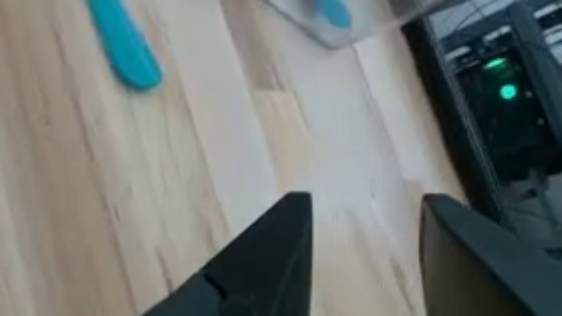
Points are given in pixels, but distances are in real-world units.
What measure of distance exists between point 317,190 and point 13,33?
0.529 feet

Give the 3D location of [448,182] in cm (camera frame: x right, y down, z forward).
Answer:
(11.9, 1.7, 46.4)

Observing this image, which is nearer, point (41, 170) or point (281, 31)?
point (41, 170)

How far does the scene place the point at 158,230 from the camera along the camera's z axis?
228 mm

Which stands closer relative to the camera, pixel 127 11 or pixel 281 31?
pixel 127 11

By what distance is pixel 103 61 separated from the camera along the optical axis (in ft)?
0.771

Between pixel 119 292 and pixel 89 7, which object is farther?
pixel 89 7

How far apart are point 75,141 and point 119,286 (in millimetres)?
48

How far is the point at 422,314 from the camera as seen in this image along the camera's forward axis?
360 mm

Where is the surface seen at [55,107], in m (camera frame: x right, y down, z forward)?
(-0.072, -0.016, 0.211)

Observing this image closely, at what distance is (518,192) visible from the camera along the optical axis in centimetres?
340.1

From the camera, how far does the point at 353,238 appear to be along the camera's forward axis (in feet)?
1.087

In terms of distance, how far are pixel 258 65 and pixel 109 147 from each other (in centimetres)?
11.3

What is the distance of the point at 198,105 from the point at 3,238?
106 mm

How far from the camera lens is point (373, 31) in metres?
0.376

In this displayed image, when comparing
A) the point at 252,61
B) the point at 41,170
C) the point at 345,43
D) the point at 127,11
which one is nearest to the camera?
the point at 41,170

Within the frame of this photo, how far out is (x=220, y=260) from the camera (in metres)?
0.080

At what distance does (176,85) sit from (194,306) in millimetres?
202

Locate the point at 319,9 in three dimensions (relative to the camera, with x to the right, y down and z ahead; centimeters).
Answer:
(2.1, -8.3, 36.1)

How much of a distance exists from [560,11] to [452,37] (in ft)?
1.689

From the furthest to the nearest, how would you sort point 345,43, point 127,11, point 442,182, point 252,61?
point 442,182
point 345,43
point 252,61
point 127,11

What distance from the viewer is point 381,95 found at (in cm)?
42.6

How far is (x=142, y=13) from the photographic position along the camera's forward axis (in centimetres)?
26.1
